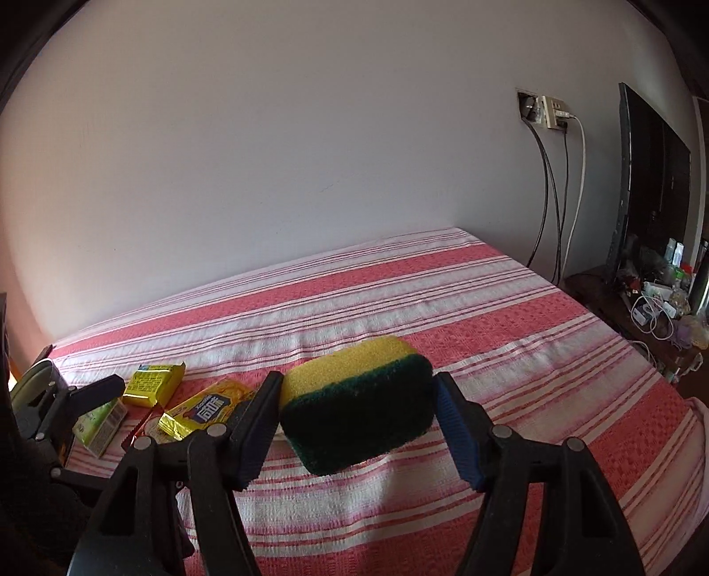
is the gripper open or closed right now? it's partly open, with its fingers closed around a sponge.
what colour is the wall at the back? the wall is a plain whitish grey.
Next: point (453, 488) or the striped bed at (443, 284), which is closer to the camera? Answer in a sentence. Point (453, 488) is the nearer one.
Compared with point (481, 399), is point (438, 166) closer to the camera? nope
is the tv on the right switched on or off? looks off, the screen is dark
